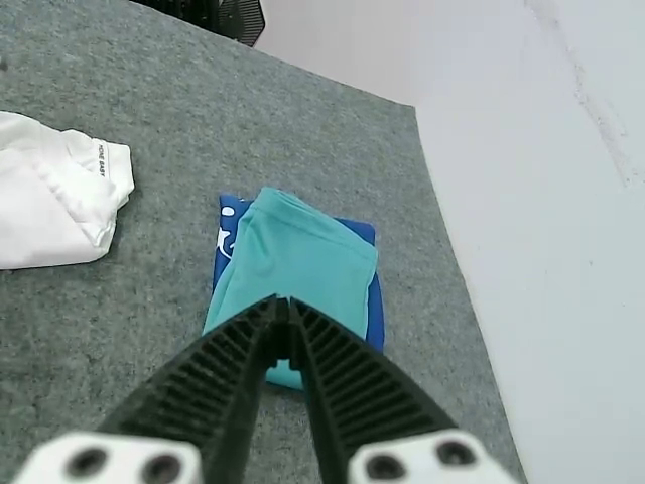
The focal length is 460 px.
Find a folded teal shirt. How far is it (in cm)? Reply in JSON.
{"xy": [300, 264], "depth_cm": 41.5}
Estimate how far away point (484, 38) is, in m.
0.636
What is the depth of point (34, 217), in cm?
33.2
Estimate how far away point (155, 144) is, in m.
0.439
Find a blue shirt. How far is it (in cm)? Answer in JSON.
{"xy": [373, 298], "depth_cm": 47.5}
